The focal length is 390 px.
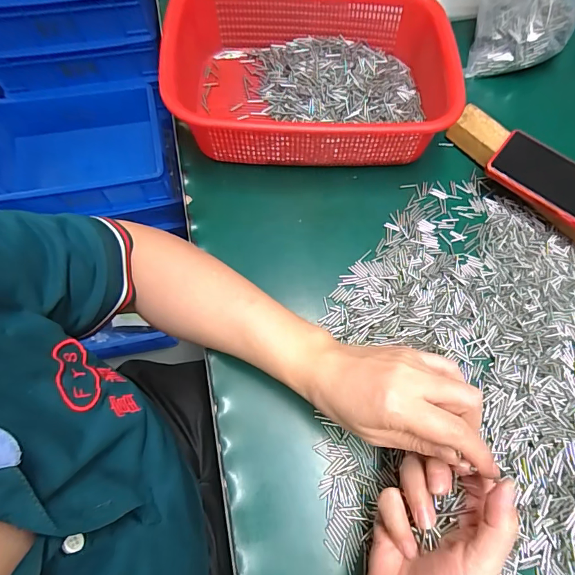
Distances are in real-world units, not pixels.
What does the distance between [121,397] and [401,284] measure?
0.257 metres

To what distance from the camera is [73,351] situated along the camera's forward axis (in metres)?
0.266

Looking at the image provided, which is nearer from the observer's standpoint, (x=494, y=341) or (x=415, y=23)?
(x=494, y=341)

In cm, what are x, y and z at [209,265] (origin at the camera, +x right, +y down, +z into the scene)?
(-6.3, -1.7, 33.7)

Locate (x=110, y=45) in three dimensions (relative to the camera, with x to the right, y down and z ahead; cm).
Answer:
(-40.7, -56.0, 101.5)

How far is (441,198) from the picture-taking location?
0.424 m

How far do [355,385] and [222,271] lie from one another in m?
0.148

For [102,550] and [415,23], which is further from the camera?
[415,23]

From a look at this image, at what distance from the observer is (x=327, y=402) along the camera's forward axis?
262mm

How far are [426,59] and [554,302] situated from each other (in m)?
0.331

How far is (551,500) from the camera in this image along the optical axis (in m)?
0.287

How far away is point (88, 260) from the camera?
29.9 cm

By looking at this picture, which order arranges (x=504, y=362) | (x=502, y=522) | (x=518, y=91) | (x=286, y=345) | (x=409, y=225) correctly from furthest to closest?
(x=518, y=91)
(x=409, y=225)
(x=504, y=362)
(x=286, y=345)
(x=502, y=522)

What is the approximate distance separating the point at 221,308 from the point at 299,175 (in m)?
0.197

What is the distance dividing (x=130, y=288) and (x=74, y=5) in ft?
3.003

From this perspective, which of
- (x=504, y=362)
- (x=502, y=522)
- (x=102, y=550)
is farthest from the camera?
(x=504, y=362)

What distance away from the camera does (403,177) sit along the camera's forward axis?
434 mm

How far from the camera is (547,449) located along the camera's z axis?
29.9cm

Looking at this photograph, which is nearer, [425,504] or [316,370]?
[425,504]

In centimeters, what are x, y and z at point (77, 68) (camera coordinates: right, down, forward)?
(-50.2, -52.3, 105.5)

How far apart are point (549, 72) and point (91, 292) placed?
61.8 cm

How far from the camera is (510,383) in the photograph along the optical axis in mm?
330

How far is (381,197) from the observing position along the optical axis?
16.60 inches
